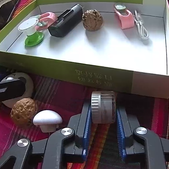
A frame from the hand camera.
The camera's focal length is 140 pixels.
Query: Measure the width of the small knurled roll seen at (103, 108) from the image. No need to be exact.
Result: 2cm
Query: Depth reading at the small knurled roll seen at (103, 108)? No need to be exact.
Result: 10cm
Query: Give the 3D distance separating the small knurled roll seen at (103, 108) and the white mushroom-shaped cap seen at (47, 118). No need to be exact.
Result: 5cm
